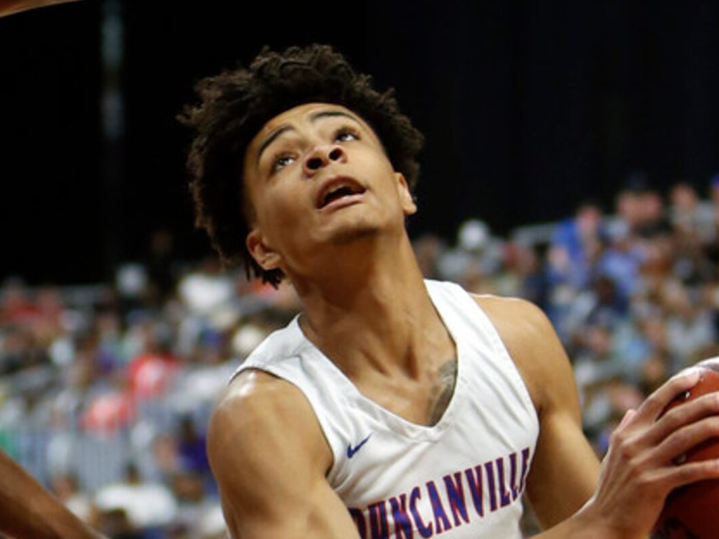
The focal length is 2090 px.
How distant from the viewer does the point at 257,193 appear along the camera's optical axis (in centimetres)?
351

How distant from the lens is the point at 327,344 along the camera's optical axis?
3.46 metres

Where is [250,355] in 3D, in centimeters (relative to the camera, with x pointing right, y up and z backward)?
(-18, -15, -351)

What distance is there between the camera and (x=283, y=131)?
349 cm

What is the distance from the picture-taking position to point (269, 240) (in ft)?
11.4

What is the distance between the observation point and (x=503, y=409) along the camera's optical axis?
11.2ft

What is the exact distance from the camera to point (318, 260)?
3413mm

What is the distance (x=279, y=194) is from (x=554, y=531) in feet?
2.75

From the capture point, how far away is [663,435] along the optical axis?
9.30ft

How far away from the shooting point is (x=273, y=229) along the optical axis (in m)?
3.44

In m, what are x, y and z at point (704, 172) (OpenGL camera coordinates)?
(3.44, 0.96, -21.32)

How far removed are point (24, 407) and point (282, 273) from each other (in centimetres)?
1301

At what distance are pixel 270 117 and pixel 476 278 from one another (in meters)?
14.0

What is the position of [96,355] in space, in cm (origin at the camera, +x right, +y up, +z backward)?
(-222, -72, -1753)

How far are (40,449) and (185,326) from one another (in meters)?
2.67

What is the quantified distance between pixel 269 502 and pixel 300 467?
8 centimetres

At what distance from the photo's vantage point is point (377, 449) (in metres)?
3.29

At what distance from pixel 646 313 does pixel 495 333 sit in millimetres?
10969
